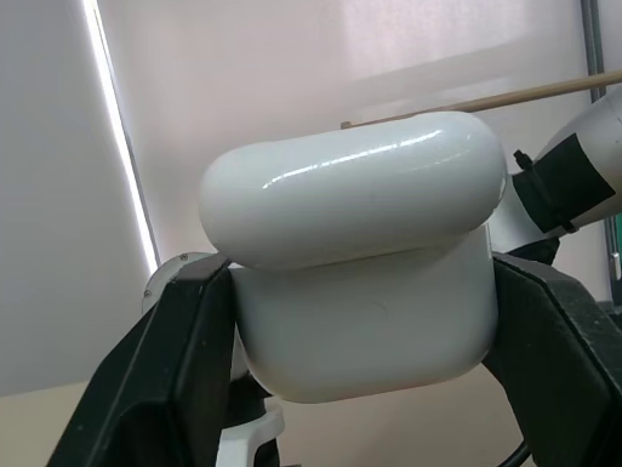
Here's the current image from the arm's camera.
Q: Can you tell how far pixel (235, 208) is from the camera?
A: approx. 8 centimetres
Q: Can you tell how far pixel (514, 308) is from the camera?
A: approx. 8 centimetres
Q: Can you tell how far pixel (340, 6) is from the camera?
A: approx. 101 centimetres
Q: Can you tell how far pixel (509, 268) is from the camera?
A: approx. 9 centimetres
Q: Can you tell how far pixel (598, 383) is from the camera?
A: approx. 6 centimetres
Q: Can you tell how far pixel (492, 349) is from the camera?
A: approx. 9 centimetres
